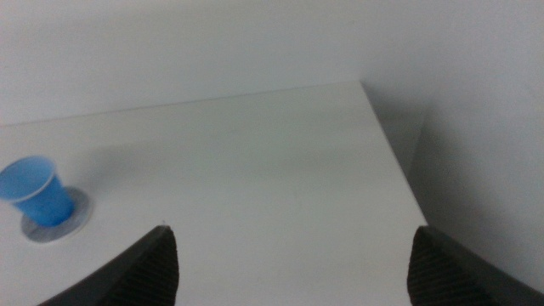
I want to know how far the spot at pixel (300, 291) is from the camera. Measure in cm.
43 cm

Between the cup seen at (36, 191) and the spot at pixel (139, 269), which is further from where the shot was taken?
The cup seen at (36, 191)

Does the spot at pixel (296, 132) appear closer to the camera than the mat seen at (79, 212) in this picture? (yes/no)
No

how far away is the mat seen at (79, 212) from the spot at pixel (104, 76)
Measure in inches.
8 in

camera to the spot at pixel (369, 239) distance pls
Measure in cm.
47 cm

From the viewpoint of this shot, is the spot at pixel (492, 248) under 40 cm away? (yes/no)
No

